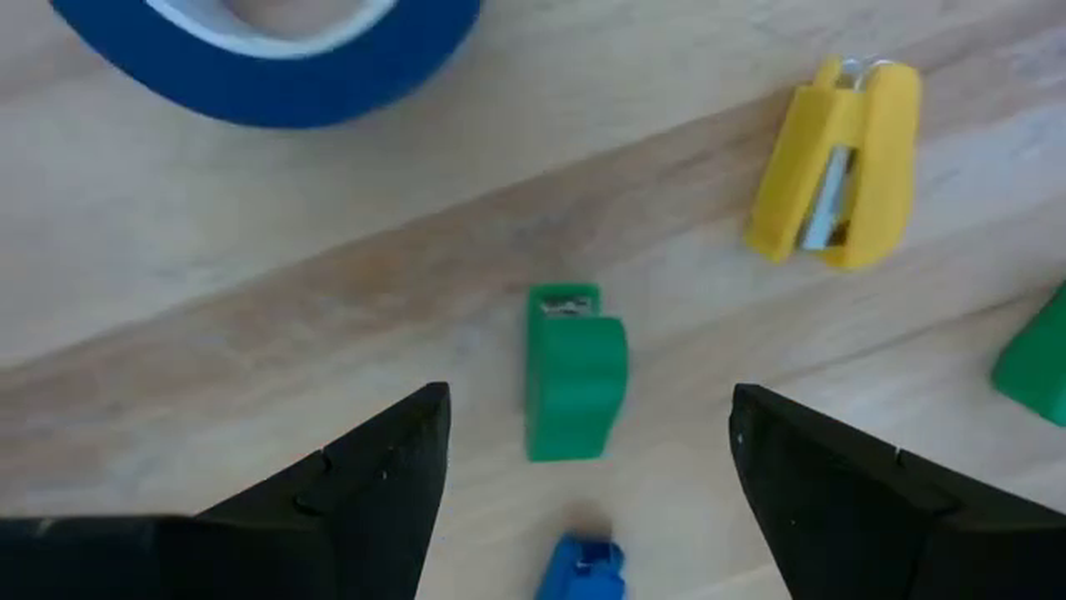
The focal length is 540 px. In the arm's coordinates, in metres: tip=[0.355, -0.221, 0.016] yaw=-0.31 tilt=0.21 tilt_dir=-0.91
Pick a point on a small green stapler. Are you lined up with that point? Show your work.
Small green stapler: pixel (573, 370)
Going straight down, the gripper lands at: (587, 399)
Offset right in the image: about -0.003 m
Offset up in the image: about 0.007 m
Image right, in the arm's axes = (cos(yaw), sin(yaw)) = (cos(-0.31), sin(-0.31)) = (0.952, -0.305)
Image up, in the arm's axes = (-sin(yaw), cos(yaw)) = (0.305, 0.952)
Move = offset right * image right + offset up * image up = -0.003 * (0.952, -0.305) + 0.007 * (0.305, 0.952) = (-0.001, 0.008) m
Target = tip + move = (0.355, -0.221) + (-0.001, 0.008) = (0.354, -0.213) m
Distance to move = sqrt((-0.001)^2 + 0.008^2) = 0.008 m
Lined up (within 0.02 m)? 0.008 < 0.02, so yes
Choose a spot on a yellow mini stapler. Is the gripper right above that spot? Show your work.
Yellow mini stapler: pixel (833, 162)
Going straight down, the gripper lands at: (587, 399)
Offset right in the image: about 0.053 m
Offset up in the image: about 0.043 m
Image right, in the arm's axes = (cos(yaw), sin(yaw)) = (cos(-0.31), sin(-0.31)) = (0.952, -0.305)
Image up, in the arm's axes = (-sin(yaw), cos(yaw)) = (0.305, 0.952)
Move = offset right * image right + offset up * image up = 0.053 * (0.952, -0.305) + 0.043 * (0.305, 0.952) = (0.064, 0.025) m
Target = tip + move = (0.355, -0.221) + (0.064, 0.025) = (0.419, -0.196) m
Distance to move = sqrt(0.064^2 + 0.025^2) = 0.069 m
Lined up (within 0.02 m)? 0.069 >= 0.02, so no
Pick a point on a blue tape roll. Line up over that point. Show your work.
Blue tape roll: pixel (262, 57)
Going straight down, the gripper lands at: (587, 399)
Offset right in the image: about -0.048 m
Offset up in the image: about 0.064 m
Image right, in the arm's axes = (cos(yaw), sin(yaw)) = (cos(-0.31), sin(-0.31)) = (0.952, -0.305)
Image up, in the arm's axes = (-sin(yaw), cos(yaw)) = (0.305, 0.952)
Move = offset right * image right + offset up * image up = -0.048 * (0.952, -0.305) + 0.064 * (0.305, 0.952) = (-0.026, 0.076) m
Target = tip + move = (0.355, -0.221) + (-0.026, 0.076) = (0.329, -0.145) m
Distance to move = sqrt((-0.026)^2 + 0.076^2) = 0.080 m
Lined up already (within 0.02 m)? 0.080 >= 0.02, so no
